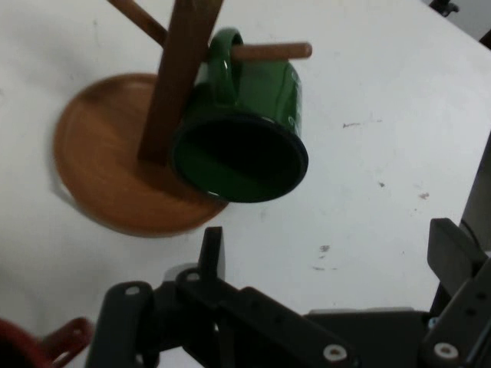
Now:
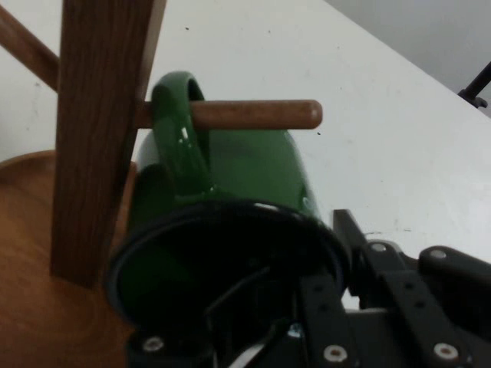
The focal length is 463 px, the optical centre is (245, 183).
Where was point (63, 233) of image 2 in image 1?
[151, 128]
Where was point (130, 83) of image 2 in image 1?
[204, 38]
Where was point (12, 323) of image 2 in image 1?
[119, 186]
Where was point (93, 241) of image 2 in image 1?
[169, 133]
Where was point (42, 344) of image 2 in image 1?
[139, 199]
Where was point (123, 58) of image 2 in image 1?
[202, 26]
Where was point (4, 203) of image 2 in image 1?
[97, 111]
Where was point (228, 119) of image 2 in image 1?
[257, 55]
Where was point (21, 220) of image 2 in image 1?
[110, 123]
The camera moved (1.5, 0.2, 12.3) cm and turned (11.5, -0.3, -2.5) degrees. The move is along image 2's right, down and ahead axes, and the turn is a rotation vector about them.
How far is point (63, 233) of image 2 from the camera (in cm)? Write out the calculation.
Match in image 1: (151, 128)
Lens distortion: small
Without the rotation = (151, 128) rotated by (-11.5, 0.3, 2.5) degrees = (154, 217)
Disparity in x = 154 - 63 = 91 px
Pixels from centre = 154 - 245 = -91 px
Depth = (focal length * move right - pixels from centre * move ahead) / disparity = (463 * 1.5 - (-91) * 12.3) / 91 = (694.5 - (-1119.3)) / 91 = 1813.8 / 91 = 19.9 cm
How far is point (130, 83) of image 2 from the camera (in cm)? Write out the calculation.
Match in image 1: (204, 38)
Lens distortion: small
Without the rotation = (204, 38) rotated by (-11.5, 0.3, 2.5) degrees = (212, 134)
Disparity in x = 212 - 130 = 82 px
Pixels from centre = 212 - 245 = -33 px
Depth = (focal length * move right - pixels from centre * move ahead) / disparity = (463 * 1.5 - (-33) * 12.3) / 82 = (694.5 - (-405.9)) / 82 = 1100.4 / 82 = 13.4 cm
